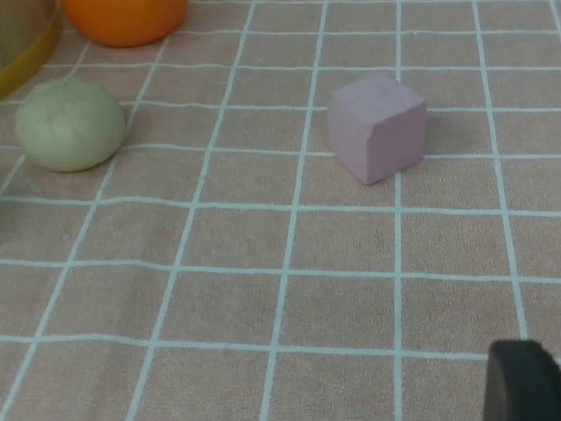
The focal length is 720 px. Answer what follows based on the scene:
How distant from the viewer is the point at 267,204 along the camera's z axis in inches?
13.81

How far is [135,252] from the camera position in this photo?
33.4 cm

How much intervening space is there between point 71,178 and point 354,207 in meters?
0.147

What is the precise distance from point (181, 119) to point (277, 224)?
10.4cm

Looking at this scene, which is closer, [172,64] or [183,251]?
[183,251]

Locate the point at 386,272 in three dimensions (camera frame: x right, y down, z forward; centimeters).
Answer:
(4.6, 2.7, 31.4)

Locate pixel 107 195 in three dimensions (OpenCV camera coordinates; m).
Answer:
(-0.087, -0.008, 0.364)

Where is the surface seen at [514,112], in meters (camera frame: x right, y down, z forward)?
(0.126, -0.053, 0.390)

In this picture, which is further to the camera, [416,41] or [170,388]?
[416,41]

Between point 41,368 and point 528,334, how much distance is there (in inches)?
7.63

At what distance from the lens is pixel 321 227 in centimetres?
33.7

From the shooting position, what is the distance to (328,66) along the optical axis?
0.436m

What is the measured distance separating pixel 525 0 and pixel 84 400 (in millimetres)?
373

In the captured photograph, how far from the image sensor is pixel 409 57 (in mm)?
437

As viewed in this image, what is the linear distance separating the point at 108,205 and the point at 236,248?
0.240ft

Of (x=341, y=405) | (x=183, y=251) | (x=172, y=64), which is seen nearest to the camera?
(x=341, y=405)

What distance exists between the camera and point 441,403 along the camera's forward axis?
0.265 metres

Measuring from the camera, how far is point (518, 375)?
3.95 inches

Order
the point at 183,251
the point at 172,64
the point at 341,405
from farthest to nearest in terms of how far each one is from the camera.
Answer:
1. the point at 172,64
2. the point at 183,251
3. the point at 341,405

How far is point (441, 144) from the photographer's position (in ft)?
1.228

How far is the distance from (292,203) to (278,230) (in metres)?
0.019

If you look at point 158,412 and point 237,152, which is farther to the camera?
point 237,152

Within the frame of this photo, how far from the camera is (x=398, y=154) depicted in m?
0.352
